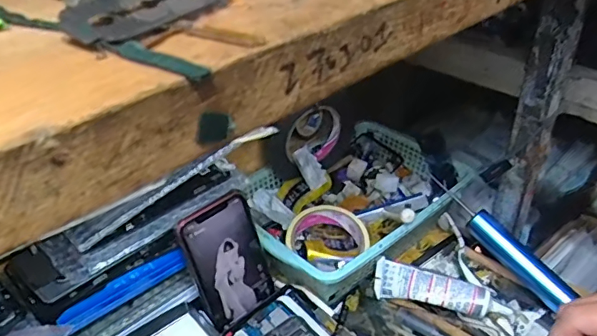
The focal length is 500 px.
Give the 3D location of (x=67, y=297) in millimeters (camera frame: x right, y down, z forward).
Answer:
(-183, 103, 398)

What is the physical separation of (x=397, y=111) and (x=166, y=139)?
98.5 centimetres

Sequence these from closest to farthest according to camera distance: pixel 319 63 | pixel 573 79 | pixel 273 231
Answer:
pixel 319 63 → pixel 573 79 → pixel 273 231

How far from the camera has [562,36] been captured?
1.358 ft

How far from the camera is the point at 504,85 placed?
0.50 m

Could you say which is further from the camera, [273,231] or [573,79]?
[273,231]

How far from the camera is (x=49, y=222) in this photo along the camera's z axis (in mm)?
86

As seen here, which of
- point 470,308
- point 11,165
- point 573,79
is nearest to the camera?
point 11,165

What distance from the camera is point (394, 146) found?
67.7 cm

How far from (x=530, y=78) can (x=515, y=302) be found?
233 mm

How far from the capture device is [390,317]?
50.7 centimetres

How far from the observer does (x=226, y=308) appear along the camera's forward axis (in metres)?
0.49

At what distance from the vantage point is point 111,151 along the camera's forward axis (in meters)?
0.09

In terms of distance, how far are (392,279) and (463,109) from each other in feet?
1.88

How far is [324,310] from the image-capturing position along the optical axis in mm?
503

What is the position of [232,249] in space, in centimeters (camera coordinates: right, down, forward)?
(-6.3, 7.9, 48.0)

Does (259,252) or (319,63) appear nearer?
(319,63)

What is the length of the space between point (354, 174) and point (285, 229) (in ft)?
0.48

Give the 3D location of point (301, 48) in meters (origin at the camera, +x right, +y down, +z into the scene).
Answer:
(0.001, -0.026, 0.111)

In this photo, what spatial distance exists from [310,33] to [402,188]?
559 mm

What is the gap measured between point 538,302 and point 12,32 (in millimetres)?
533

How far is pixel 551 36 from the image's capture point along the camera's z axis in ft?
1.38

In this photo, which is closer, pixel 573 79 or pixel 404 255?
pixel 573 79
